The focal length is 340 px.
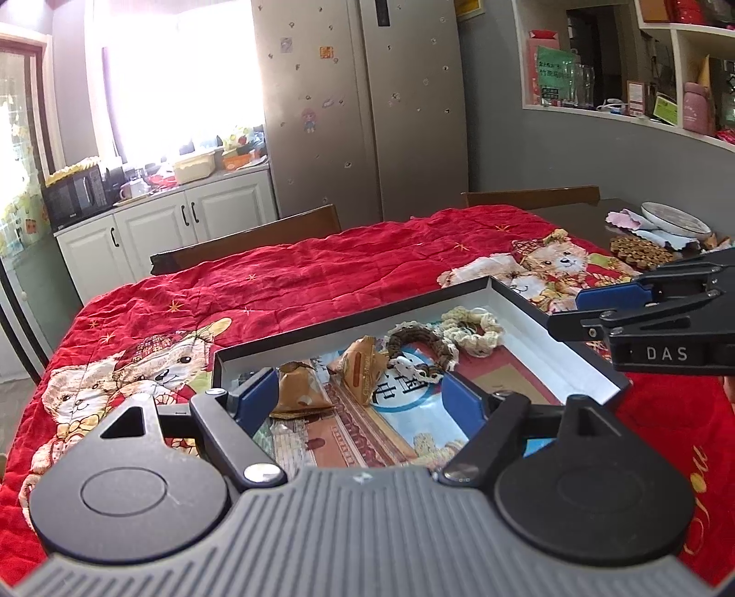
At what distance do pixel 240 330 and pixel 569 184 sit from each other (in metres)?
1.192

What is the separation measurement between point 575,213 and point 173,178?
1882 mm

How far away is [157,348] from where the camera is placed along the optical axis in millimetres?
383

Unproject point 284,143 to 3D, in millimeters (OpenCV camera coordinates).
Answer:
(-321, -595, 1259)

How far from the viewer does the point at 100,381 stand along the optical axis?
32.8 cm

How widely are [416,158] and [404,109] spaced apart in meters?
0.233

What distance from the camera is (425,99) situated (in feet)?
4.342

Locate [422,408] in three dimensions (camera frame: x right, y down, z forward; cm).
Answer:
(4.9, 9.8, 27.3)

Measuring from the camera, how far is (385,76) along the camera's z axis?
123.5 cm

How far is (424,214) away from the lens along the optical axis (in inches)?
60.89

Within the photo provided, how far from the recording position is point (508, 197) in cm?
84.6

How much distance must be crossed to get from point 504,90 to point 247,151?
1328mm

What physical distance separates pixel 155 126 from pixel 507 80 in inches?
78.75

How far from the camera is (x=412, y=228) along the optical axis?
64.3cm

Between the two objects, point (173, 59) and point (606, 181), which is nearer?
point (606, 181)

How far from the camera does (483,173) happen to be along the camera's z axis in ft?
4.955

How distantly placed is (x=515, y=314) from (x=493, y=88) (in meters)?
1.351

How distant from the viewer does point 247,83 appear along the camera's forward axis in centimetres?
171.2

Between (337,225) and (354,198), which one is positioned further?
(354,198)

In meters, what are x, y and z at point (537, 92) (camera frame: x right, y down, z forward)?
(0.669, -0.769, 1.029)

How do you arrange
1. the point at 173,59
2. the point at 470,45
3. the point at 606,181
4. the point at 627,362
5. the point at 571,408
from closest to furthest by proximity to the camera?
the point at 571,408 < the point at 627,362 < the point at 606,181 < the point at 470,45 < the point at 173,59

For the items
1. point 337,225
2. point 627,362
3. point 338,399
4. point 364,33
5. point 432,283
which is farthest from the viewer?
point 364,33

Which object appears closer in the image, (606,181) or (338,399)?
(338,399)
